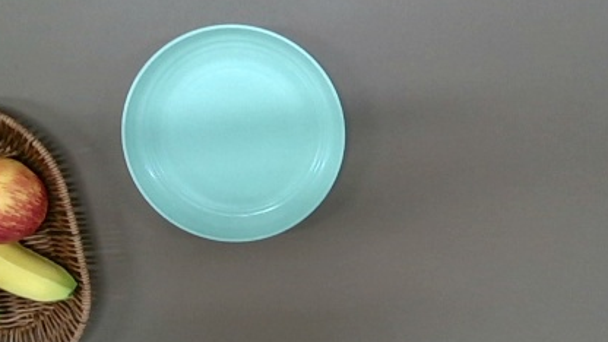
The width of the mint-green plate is 7.7 inches.
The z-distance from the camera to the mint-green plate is 20.6 inches.
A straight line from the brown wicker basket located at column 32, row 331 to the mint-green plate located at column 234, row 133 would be 11.3 inches long.
